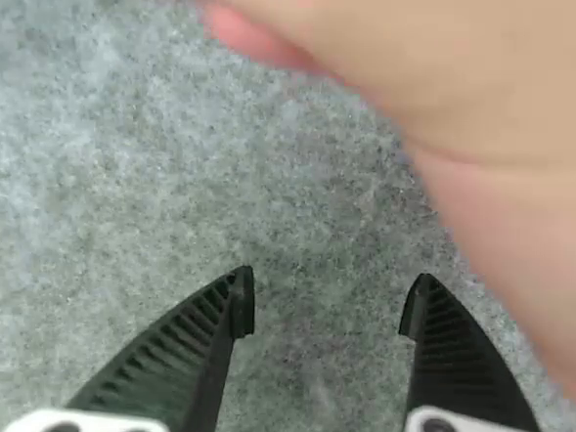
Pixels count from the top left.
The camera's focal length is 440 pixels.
camera depth of point 365,113 (centimetres): 14.5
point 307,207 depth (centimetres): 13.9
point 229,325 ↔ point 29,149 distance (centimetres): 7.6
3D dist point 307,207 to point 211,364 (centimetres): 6.2
point 211,364 distance from lens (centimetres): 9.2
